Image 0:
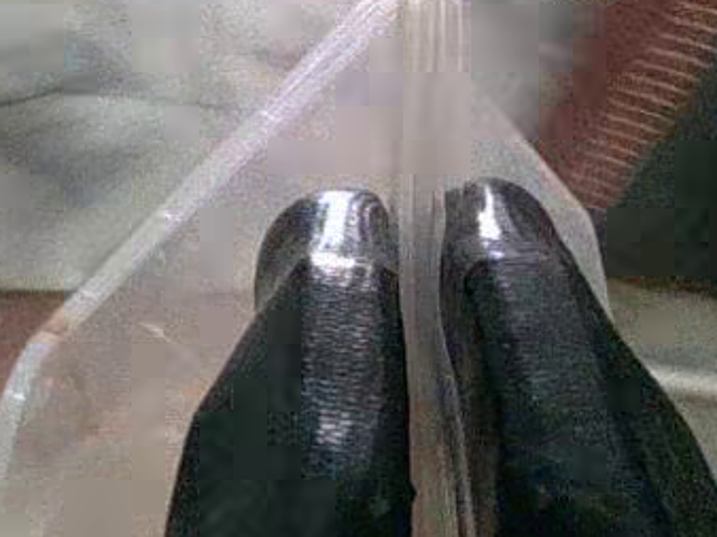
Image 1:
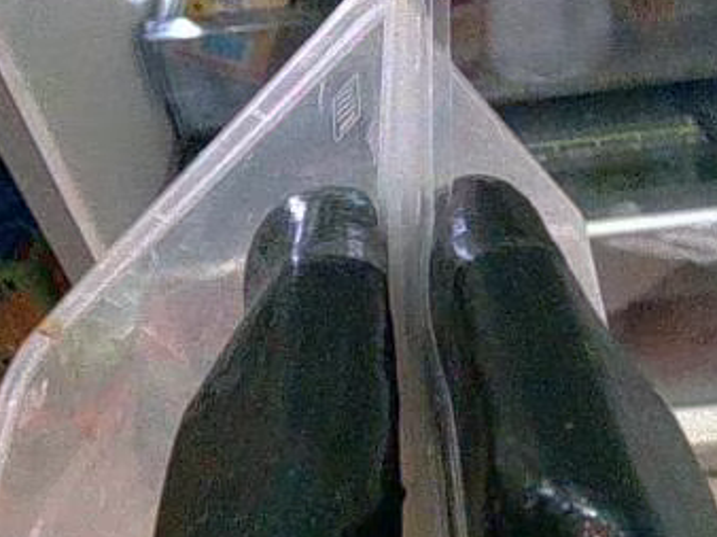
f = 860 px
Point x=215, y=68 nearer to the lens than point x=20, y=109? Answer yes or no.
No.

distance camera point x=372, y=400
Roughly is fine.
Close to 0.07 meters.

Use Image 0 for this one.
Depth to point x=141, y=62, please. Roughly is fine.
Somewhere near 1.11 meters.

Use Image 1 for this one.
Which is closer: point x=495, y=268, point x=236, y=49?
It's point x=495, y=268.

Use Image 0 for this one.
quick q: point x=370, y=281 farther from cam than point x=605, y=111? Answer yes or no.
No.

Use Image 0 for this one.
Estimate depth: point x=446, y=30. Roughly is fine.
The depth is 0.11 meters.

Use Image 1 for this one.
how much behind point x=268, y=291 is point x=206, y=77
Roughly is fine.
Close to 0.51 meters.

